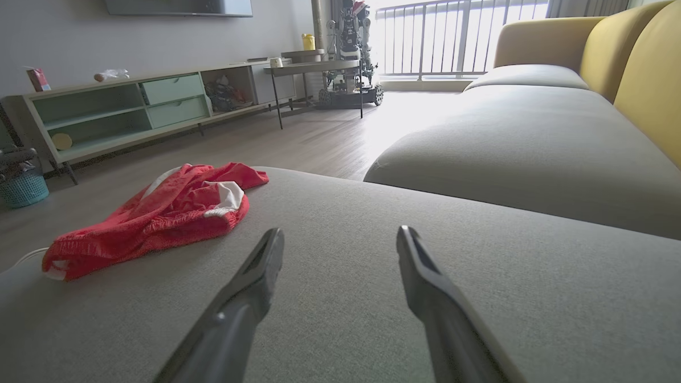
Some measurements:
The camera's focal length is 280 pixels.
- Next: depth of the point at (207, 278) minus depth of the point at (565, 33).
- That's about -1.60 m.
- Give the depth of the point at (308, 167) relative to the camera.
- Somewhere near 1.49 m.
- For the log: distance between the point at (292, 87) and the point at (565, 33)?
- Straight line: 2.18 m.
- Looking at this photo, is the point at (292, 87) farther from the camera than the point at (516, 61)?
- Yes.
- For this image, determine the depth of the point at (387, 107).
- 2.69 m from the camera.
